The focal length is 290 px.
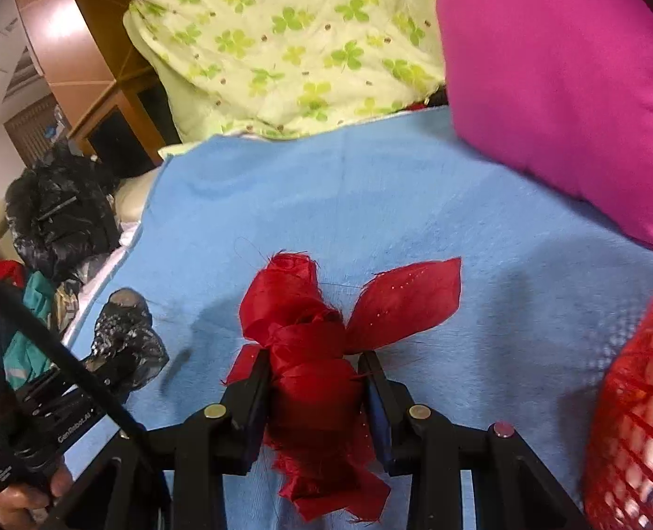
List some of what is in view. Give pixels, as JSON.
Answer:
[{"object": "red mesh basket", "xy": [637, 419]}]

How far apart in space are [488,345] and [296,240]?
0.23m

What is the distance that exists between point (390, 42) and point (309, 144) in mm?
437

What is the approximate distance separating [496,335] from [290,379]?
0.15m

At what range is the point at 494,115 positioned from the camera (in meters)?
0.26

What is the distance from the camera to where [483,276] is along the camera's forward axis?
21.1 cm

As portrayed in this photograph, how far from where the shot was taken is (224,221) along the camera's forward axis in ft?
1.43

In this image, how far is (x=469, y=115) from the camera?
0.31 m

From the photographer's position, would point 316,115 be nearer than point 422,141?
No

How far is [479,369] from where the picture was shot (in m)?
0.16

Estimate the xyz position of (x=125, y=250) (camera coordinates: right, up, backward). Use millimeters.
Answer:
(-472, 41, -558)

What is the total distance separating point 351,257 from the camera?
0.27 metres

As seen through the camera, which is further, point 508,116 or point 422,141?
point 422,141

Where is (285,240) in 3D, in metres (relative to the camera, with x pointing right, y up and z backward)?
(-0.048, 0.029, -0.332)

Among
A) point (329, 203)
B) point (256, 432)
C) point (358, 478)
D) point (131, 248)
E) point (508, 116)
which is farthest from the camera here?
point (131, 248)

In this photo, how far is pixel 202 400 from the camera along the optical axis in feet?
0.69

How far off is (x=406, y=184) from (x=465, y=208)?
8.7cm

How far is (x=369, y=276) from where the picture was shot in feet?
0.81
